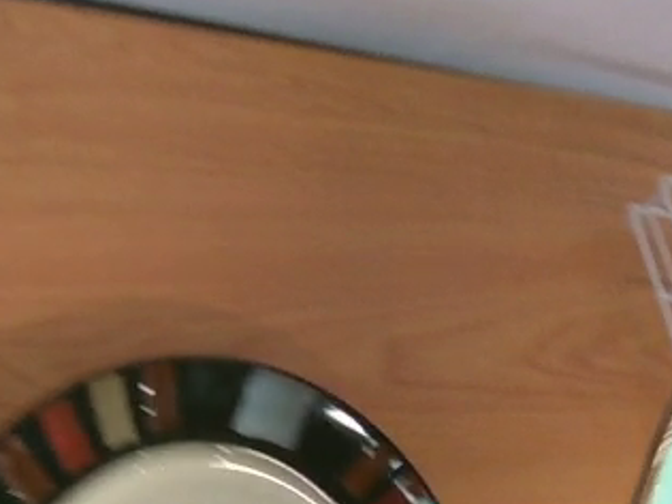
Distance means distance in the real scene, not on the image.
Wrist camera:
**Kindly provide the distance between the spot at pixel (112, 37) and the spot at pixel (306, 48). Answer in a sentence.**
From the spot at pixel (112, 37) to the spot at pixel (306, 48) it is 13.3 cm.

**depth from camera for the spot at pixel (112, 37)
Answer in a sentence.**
The camera depth at the spot at pixel (112, 37) is 43.4 cm.

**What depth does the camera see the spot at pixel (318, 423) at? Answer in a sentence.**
Relative to the camera, the spot at pixel (318, 423) sits at a depth of 34.3 cm.

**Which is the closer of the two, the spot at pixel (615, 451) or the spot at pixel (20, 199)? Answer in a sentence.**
Measured from the camera, the closer of the spot at pixel (615, 451) and the spot at pixel (20, 199) is the spot at pixel (20, 199).

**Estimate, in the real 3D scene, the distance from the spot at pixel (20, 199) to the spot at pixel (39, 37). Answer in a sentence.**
The real-world distance between the spot at pixel (20, 199) and the spot at pixel (39, 37) is approximately 9.7 cm.

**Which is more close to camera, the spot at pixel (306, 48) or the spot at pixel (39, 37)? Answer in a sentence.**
Looking at the spot at pixel (306, 48) and the spot at pixel (39, 37), what sits nearer the lens is the spot at pixel (39, 37).

